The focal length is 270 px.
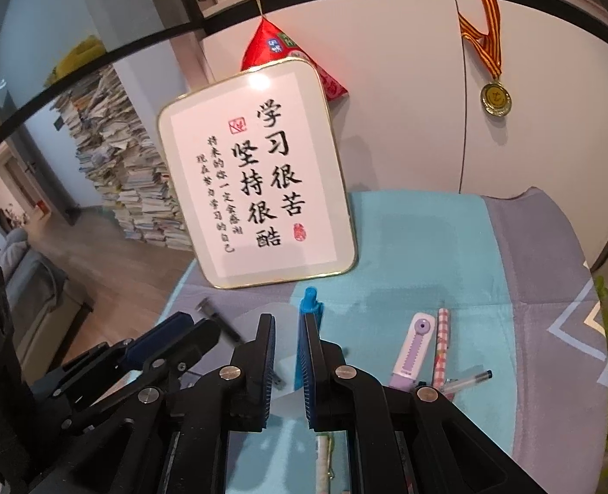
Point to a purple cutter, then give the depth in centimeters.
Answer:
(413, 347), 21.2 centimeters

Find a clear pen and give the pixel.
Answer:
(464,382)

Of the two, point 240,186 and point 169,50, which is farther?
point 169,50

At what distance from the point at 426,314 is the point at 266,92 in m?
0.268

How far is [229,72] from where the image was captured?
0.472 metres

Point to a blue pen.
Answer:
(310, 304)

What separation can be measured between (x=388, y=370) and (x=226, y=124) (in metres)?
0.290

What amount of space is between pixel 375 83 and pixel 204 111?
331 millimetres

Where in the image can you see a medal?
(496,97)

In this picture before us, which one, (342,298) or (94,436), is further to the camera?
(342,298)

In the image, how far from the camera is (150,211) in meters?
1.100

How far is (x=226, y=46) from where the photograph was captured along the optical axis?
1.388 ft

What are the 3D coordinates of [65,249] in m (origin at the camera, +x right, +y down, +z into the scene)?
(-2.271, 0.007, 1.793)

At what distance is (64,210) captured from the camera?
87.57 inches

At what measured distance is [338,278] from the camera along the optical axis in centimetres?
30.1

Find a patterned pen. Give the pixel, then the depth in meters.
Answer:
[442,341], 0.212 meters

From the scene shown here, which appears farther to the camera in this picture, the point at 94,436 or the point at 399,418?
the point at 399,418

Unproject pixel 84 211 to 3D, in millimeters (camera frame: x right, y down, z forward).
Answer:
(-2464, -415, 2242)

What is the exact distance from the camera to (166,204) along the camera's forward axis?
100.9 cm

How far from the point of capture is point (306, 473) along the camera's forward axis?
0.166 meters

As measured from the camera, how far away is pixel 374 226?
1.121 feet

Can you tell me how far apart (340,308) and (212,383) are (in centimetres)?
21.7
